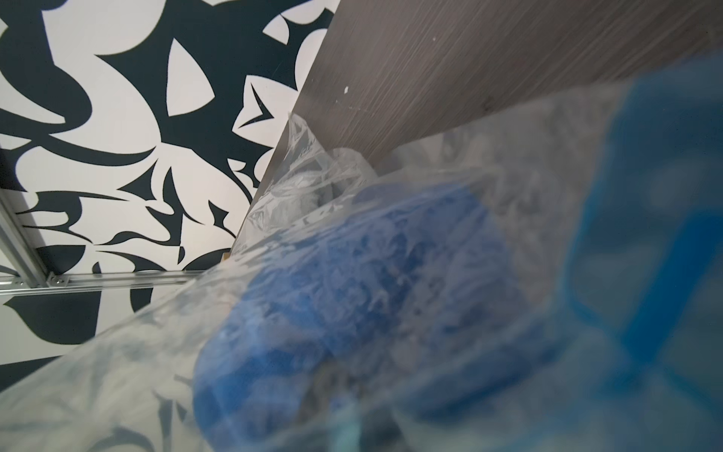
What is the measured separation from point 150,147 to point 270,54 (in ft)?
0.871

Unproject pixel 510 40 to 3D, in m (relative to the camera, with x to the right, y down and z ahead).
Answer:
(0.100, -0.108, 0.156)

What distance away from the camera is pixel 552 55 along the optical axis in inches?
5.46

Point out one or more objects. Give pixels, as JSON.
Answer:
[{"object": "blue towel", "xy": [333, 313]}]

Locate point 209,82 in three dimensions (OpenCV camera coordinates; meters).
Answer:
(-0.215, -0.211, 0.393)

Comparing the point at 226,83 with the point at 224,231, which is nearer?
the point at 226,83

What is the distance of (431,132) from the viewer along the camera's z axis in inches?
7.88

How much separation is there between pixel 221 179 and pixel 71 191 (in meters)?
0.256

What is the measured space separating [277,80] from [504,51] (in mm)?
358

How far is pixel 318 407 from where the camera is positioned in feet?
0.490

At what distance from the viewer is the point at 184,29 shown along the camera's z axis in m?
0.334

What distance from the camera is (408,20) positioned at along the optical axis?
0.225 m

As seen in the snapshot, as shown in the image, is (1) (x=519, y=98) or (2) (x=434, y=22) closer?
(1) (x=519, y=98)

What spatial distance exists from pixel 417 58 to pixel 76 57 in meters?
0.429

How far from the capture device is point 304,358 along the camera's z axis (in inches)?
6.57

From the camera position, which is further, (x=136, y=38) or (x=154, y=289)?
(x=154, y=289)

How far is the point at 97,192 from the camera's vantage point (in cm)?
48.6

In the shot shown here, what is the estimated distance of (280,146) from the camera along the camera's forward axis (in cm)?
45.7
